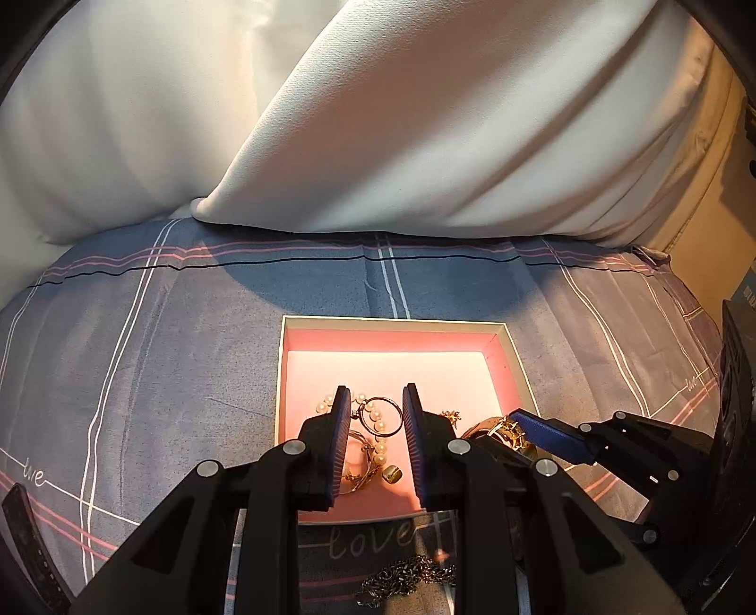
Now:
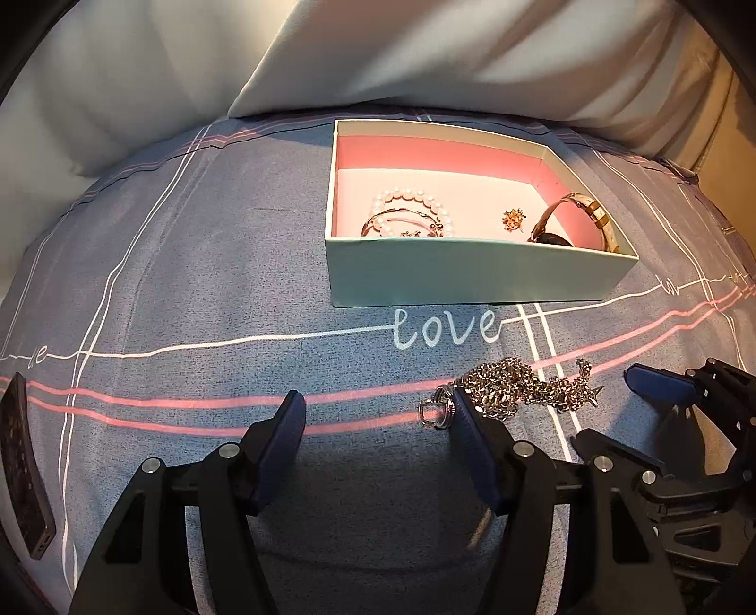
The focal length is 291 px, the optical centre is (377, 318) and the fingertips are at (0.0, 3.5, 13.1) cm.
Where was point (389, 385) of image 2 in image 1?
[325, 581]
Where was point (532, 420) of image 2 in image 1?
[428, 593]
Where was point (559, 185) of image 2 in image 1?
[506, 370]
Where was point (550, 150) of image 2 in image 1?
[505, 325]
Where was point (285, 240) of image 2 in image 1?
[242, 450]
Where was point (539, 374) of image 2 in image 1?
[440, 564]
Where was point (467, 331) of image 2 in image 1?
[385, 541]
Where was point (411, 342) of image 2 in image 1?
[341, 554]
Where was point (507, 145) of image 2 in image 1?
[460, 329]
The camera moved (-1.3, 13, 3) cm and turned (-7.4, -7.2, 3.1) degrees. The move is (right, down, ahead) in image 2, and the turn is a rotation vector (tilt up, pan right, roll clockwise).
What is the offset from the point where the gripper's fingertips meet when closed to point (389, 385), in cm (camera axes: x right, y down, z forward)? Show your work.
Match in image 1: (325, 581)
Lens distortion: too large to triangulate
Depth by eye ≈ 13.0 cm
Right of the camera = (x − centre x) × depth ÷ focal length = (389 − 377) × 13.0 ÷ 291 = 0.5 cm
Down from the camera = (y − centre y) × depth ÷ focal length = (385 − 318) × 13.0 ÷ 291 = 3.0 cm
From the fingertips = (right, down, depth) − fingertips = (0.5, 3.0, 13.0) − (0.0, 3.5, 13.1) = (0.5, -0.5, -0.1) cm
Between the fingers? yes
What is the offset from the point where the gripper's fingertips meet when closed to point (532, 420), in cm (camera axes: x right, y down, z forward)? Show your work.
Match in image 1: (428, 593)
Lens distortion: too large to triangulate
Depth by eye ≈ 12.5 cm
Right of the camera ≈ 7.8 cm
Down from the camera ≈ 5.2 cm
From the fingertips = (right, down, depth) − fingertips = (7.8, 5.2, 12.5) − (0.0, 3.5, 13.1) = (7.8, 1.7, -0.6) cm
Between the fingers? no
